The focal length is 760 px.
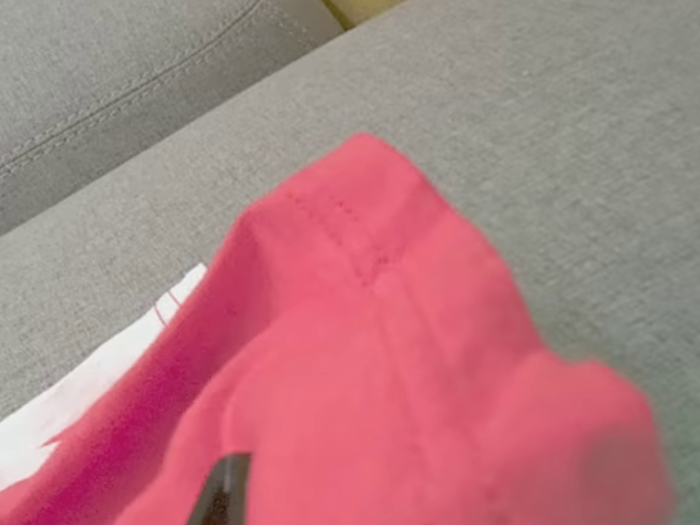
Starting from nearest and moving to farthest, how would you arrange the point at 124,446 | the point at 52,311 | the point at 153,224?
1. the point at 124,446
2. the point at 52,311
3. the point at 153,224

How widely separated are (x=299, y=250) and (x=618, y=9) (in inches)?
6.93

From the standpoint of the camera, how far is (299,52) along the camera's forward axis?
0.453 m

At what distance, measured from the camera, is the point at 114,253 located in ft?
0.787

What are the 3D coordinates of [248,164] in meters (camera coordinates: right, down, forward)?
(-0.034, -0.032, 0.258)

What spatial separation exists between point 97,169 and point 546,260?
29.3cm

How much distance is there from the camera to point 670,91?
224 millimetres

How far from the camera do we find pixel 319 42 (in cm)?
46.4

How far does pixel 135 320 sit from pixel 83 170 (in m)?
0.229

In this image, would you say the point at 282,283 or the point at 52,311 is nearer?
the point at 282,283

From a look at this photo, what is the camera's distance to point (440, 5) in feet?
1.032

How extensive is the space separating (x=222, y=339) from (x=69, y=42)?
35.2 centimetres

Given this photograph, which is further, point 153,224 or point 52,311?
point 153,224

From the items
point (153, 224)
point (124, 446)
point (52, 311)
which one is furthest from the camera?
point (153, 224)

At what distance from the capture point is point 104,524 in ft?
0.407

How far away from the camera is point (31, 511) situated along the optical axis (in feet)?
0.406

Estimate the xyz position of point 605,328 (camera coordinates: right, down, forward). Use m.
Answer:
(0.053, 0.014, 0.164)

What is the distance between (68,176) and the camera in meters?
0.406

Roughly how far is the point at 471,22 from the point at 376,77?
41mm

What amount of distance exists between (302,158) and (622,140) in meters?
0.093

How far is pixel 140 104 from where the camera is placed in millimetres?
417

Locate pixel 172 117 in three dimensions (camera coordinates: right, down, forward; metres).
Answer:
(-0.096, -0.077, 0.421)

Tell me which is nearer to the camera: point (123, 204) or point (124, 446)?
point (124, 446)
